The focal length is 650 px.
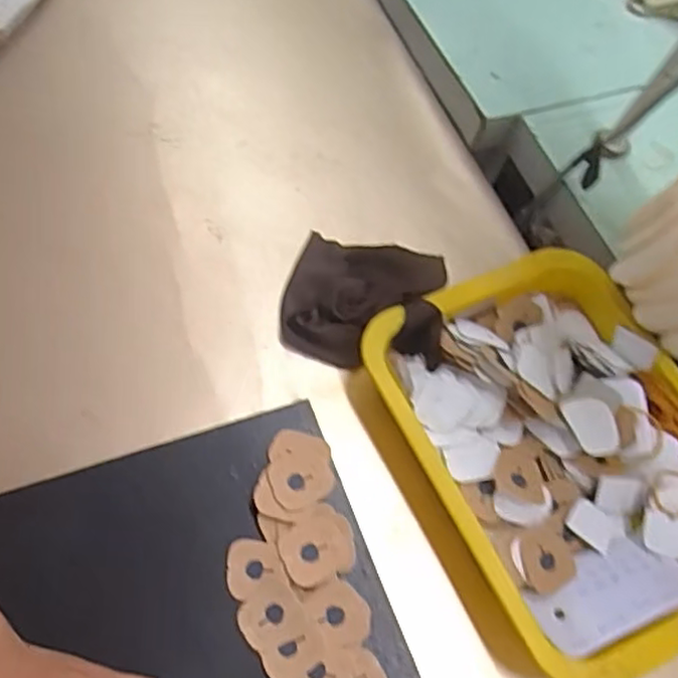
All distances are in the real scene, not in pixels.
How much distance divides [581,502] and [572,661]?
0.10 meters

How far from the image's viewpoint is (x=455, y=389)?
0.47 metres

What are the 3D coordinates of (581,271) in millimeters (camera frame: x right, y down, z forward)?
(171, -50, 510)

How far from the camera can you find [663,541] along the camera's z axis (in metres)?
0.46

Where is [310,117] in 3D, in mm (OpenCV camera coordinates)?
(-29, -205, 597)

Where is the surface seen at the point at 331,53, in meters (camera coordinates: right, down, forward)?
(-0.010, -0.281, 0.639)

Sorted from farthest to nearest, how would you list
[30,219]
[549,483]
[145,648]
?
[30,219]
[549,483]
[145,648]

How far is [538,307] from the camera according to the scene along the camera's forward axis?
513 millimetres

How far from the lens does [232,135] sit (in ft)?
1.86

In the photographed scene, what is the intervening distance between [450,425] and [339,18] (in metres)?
0.43

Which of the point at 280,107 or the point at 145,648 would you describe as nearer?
the point at 145,648

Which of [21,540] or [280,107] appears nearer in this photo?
[21,540]

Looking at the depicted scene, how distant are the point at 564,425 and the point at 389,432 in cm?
11.4

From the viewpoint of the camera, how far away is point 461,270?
0.54 metres

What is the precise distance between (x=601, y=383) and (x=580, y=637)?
0.549ft

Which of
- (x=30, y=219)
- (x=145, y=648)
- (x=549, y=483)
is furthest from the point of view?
(x=30, y=219)

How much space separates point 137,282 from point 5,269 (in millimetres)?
113

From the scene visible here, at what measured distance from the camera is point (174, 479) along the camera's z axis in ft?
1.36

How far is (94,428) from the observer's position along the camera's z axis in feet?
1.42

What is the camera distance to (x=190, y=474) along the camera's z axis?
417 millimetres

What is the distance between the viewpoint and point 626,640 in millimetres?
410

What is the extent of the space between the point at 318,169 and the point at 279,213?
6.3 centimetres
